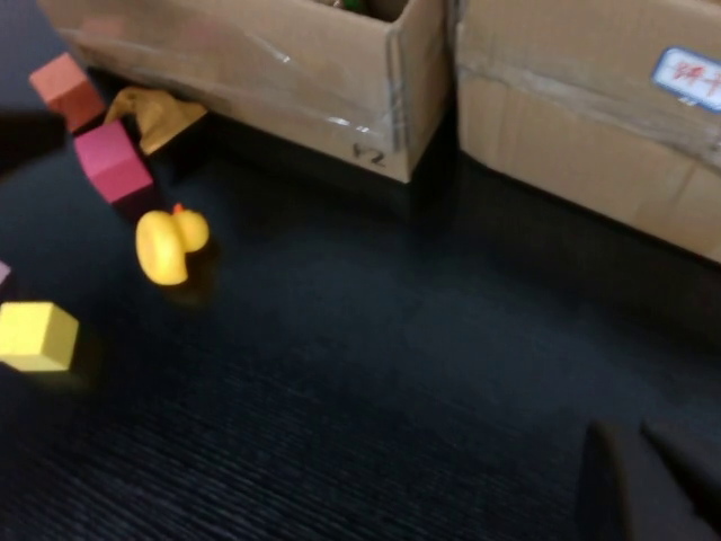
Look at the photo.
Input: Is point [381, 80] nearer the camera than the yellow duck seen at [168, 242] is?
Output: Yep
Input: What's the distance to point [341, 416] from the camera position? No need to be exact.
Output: 41 cm
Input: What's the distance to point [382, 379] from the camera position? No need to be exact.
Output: 42 cm
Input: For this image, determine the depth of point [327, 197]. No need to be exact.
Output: 48 cm
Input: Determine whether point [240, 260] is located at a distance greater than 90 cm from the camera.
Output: Nope
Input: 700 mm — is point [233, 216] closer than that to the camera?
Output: Yep
